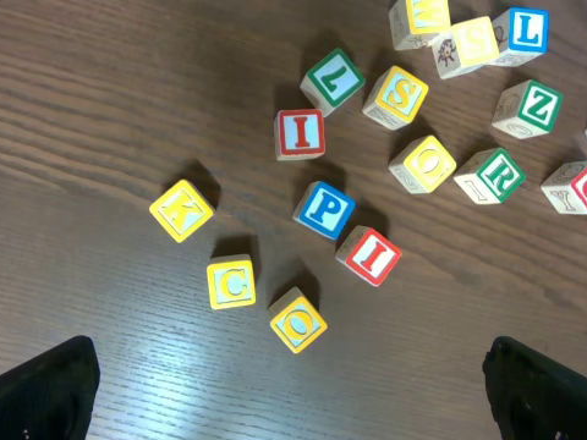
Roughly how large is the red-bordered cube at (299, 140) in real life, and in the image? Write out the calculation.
Physical size ≈ 3.2 cm
Opposite edges: (298, 111), (300, 159)
Size in the image = √((300 − 298)² + (159 − 111)²) = 48 px
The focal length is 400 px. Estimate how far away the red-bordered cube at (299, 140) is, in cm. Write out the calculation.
Distance from the camera = focal length × physical size ÷ size in the image = 400 × 3.2 ÷ 48 = 26.7 cm
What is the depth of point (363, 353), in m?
0.304
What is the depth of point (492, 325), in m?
0.317
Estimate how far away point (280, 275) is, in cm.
29.4
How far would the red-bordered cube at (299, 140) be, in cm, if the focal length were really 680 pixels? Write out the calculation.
Distance from the camera = focal length × physical size ÷ size in the image = 680 × 3.2 ÷ 48 = 45.3 cm
